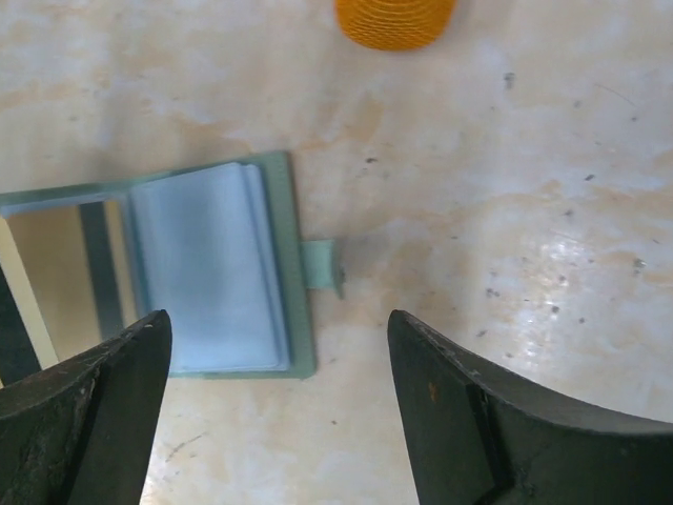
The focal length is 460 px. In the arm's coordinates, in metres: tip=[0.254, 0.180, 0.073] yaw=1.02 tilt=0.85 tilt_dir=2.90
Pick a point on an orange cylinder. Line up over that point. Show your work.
Orange cylinder: pixel (388, 25)
Where the gripper would land: (324, 291)
Error right in the picture ≈ 0.030 m
Error up in the picture ≈ 0.100 m
Picture right, in the arm's axes = (cos(yaw), sin(yaw)) = (cos(1.02), sin(1.02)) = (0.523, 0.852)
Picture up, in the arm's axes = (-sin(yaw), cos(yaw)) = (-0.852, 0.523)
Move = error right × picture right + error up × picture up = 0.030 × (0.523, 0.852) + 0.100 × (-0.852, 0.523) = (-0.070, 0.078) m
Goal = tip + move = (0.254, 0.180) + (-0.070, 0.078) = (0.184, 0.258) m
Length of the move = √((-0.070)² + 0.078²) = 0.105 m
Lined up before the move (within 0.02 m)? 0.105 ≥ 0.02, so no
